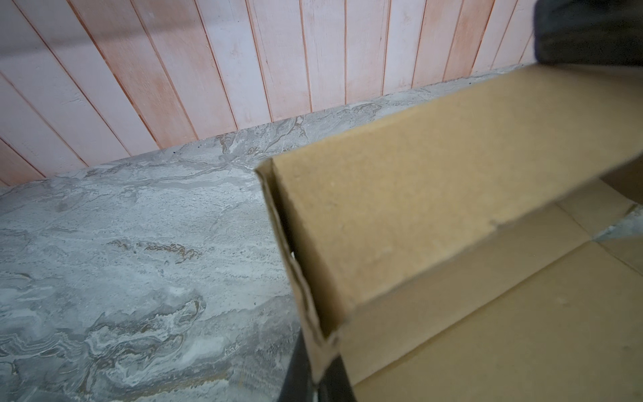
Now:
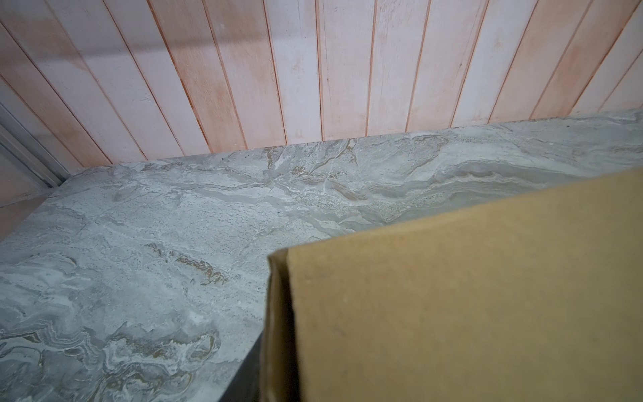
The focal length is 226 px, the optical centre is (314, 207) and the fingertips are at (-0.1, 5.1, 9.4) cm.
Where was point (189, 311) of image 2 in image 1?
[168, 287]
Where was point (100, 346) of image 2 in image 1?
[81, 339]
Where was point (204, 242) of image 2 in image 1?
[171, 228]
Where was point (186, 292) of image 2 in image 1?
[162, 273]
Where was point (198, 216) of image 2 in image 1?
[159, 207]
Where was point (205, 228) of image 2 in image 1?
[169, 216]
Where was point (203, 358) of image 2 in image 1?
[191, 320]
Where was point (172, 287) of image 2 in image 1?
[146, 273]
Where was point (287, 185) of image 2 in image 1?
[245, 165]
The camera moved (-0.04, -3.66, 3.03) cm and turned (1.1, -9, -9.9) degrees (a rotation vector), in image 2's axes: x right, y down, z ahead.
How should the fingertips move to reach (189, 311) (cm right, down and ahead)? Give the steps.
In image 1: (168, 287)
Lens distortion: small
Corrected for the turn = (168, 287) rotated by (-1.1, 9, 9.9) degrees = (203, 263)
Disparity in y = 263 - 311 = -48 px
Pixels from centre = 263 - 207 = 56 px
Depth = (focal length * move down - pixels from centre * move ahead) / disparity = (226 * (-3.66) - 56 * 3.03) / (-48) = (-827.16 - 169.68) / (-48) = -996.84 / (-48) = 20.8 cm
Right of the camera: about -11.6 cm
Down from the camera: about 8.9 cm
From the fingertips = (right, down, depth) - fingertips = (-11.6, 8.9, 20.8) - (-0.1, 5.1, 9.4) = (-11.5, 3.8, 11.4) cm
Would closing now pinch that exact spot? no
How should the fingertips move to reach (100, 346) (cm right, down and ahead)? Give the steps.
In image 1: (81, 339)
Lens distortion: small
Corrected for the turn = (81, 339) rotated by (-1.1, 9, 9.9) degrees = (127, 292)
Disparity in y = 292 - 346 = -54 px
Pixels from centre = 292 - 207 = 85 px
Depth = (focal length * move down - pixels from centre * move ahead) / disparity = (226 * (-3.66) - 85 * 3.03) / (-54) = (-827.16 - 257.55) / (-54) = -1084.71 / (-54) = 20.1 cm
Right of the camera: about -19.1 cm
Down from the camera: about 11.7 cm
From the fingertips = (right, down, depth) - fingertips = (-19.1, 11.7, 20.1) - (-0.1, 5.1, 9.4) = (-19.0, 6.6, 10.7) cm
Would closing now pinch that exact spot? no
